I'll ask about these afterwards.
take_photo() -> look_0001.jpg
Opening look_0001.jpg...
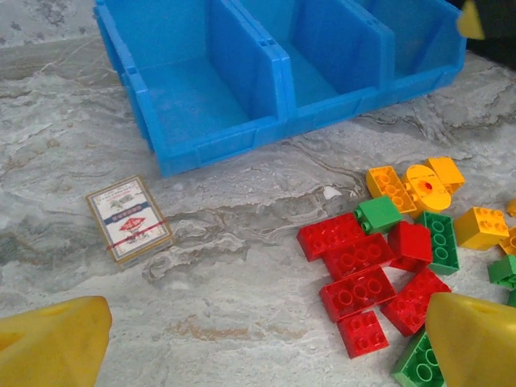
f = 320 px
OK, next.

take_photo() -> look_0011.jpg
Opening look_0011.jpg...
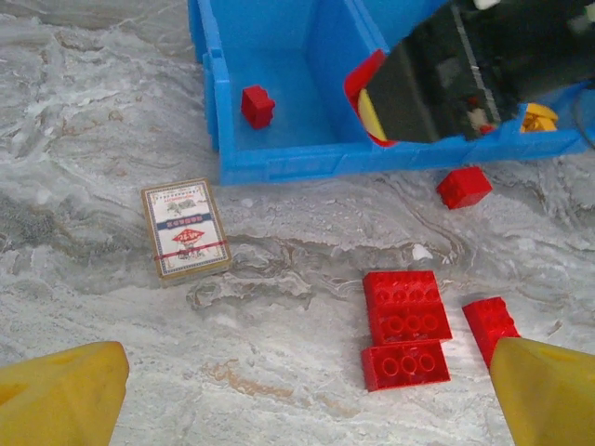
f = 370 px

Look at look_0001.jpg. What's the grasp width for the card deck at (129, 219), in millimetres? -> 56
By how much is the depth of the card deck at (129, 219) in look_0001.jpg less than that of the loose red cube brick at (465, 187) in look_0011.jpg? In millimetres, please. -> 66
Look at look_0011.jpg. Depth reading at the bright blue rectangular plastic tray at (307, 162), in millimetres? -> 331
